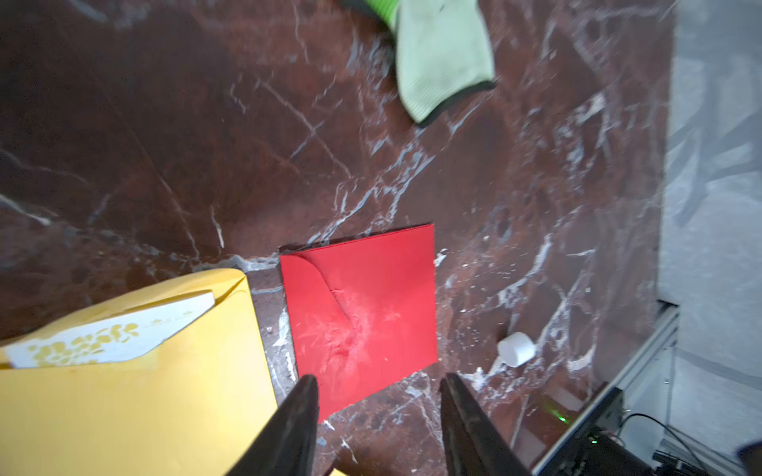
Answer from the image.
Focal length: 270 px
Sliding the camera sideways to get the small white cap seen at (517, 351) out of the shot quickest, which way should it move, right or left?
left

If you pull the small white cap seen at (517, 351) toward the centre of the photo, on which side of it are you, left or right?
left

